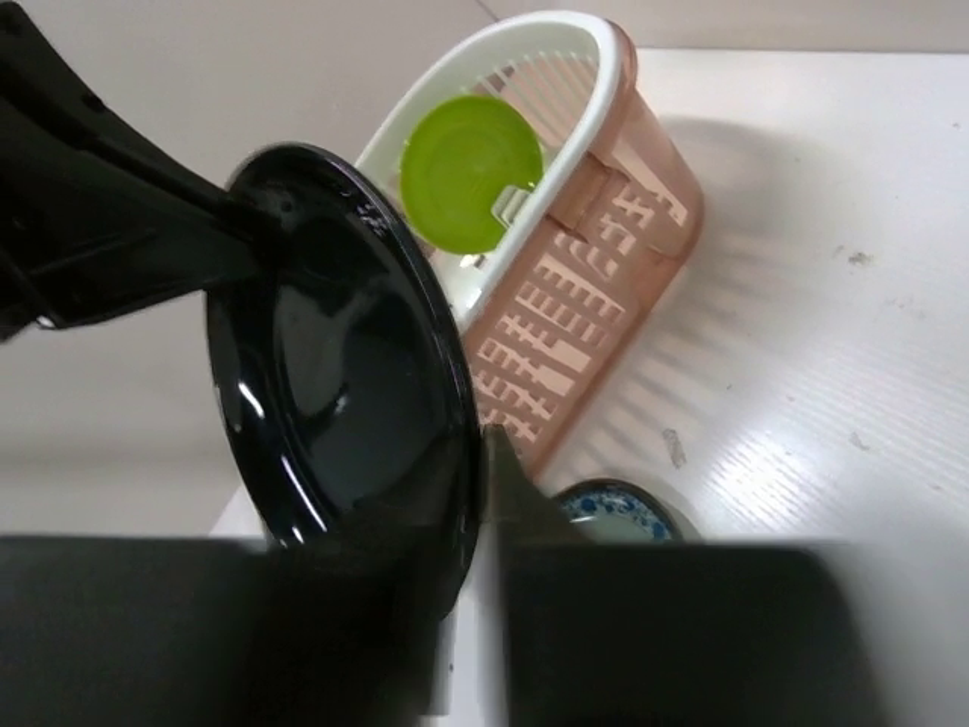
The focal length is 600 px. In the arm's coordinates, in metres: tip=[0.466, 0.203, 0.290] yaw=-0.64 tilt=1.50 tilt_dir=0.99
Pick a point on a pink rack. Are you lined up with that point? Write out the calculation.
Pink rack: pixel (606, 287)
Where the gripper would land, going straight down: (830, 609)
Error right in the picture: about -0.065 m
Error up in the picture: about 0.215 m
Picture right, in the arm's axes = (cos(yaw), sin(yaw)) = (cos(-0.64), sin(-0.64)) = (0.802, -0.597)
Picture up, in the arm's axes = (-sin(yaw), cos(yaw)) = (0.597, 0.802)
Move = error right * picture right + error up * picture up = -0.065 * (0.802, -0.597) + 0.215 * (0.597, 0.802) = (0.076, 0.211) m
New position = tip + move = (0.466, 0.203) + (0.076, 0.211) = (0.542, 0.414) m
Length of the move = sqrt(0.076^2 + 0.211^2) = 0.224 m
Lined up (within 0.02 m)? 0.224 >= 0.02, so no
